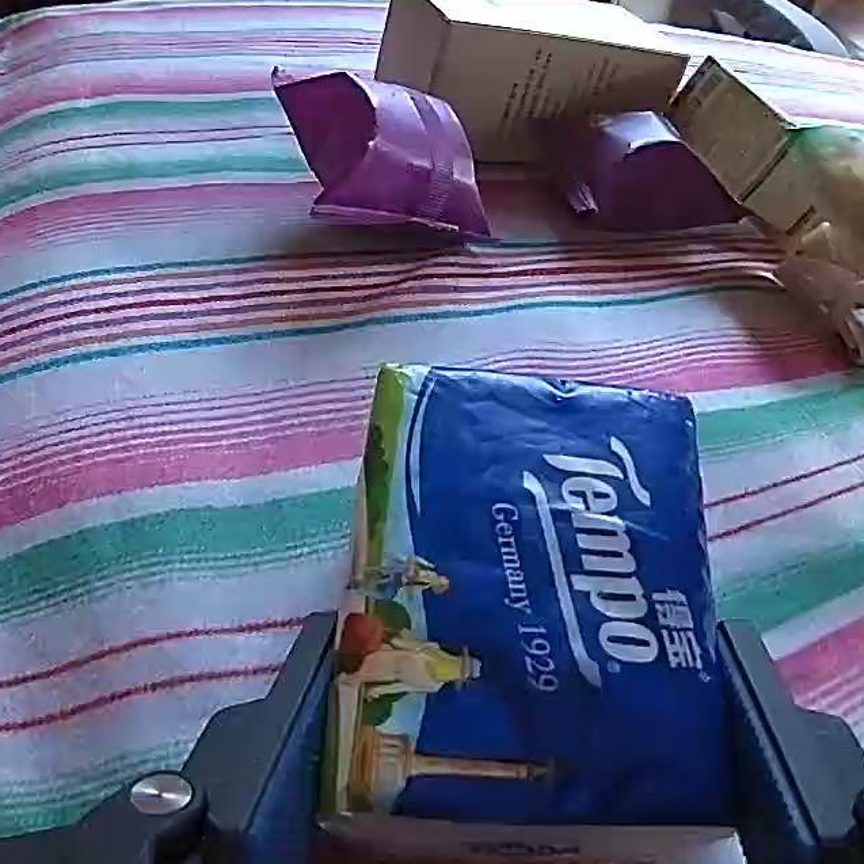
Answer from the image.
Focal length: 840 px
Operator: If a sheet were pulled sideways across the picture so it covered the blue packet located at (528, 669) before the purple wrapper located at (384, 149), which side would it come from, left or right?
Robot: Right.
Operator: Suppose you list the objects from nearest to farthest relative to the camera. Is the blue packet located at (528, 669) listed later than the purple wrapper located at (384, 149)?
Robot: No.
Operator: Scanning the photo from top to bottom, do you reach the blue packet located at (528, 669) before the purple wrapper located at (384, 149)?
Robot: No.
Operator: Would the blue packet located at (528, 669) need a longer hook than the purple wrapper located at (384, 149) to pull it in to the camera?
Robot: No.
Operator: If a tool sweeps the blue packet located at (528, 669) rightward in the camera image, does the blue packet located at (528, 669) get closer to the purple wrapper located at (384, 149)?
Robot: No.
